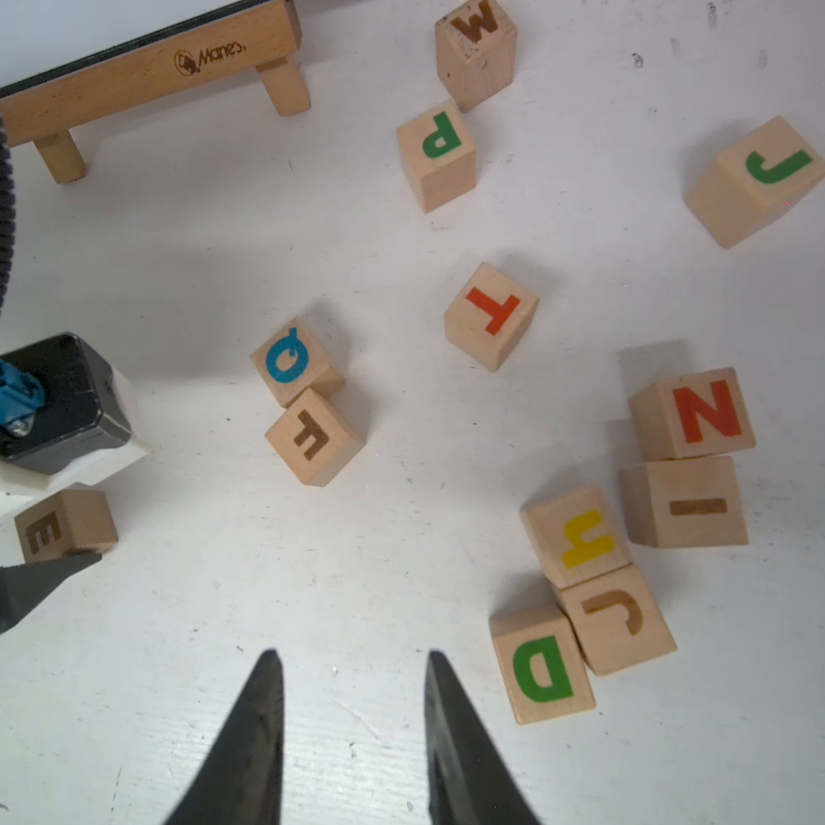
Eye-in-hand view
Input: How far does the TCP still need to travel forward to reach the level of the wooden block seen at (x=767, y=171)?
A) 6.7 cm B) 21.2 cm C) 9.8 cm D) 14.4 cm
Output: D
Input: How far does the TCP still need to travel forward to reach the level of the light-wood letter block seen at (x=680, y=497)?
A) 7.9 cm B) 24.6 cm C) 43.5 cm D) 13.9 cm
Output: A
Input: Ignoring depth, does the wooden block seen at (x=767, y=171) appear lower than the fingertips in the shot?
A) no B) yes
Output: A
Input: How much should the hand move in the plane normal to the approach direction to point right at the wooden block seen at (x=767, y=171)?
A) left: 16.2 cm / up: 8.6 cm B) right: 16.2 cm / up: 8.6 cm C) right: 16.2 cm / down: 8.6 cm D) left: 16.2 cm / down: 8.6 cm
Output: B
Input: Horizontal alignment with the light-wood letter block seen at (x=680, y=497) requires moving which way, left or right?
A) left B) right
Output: B
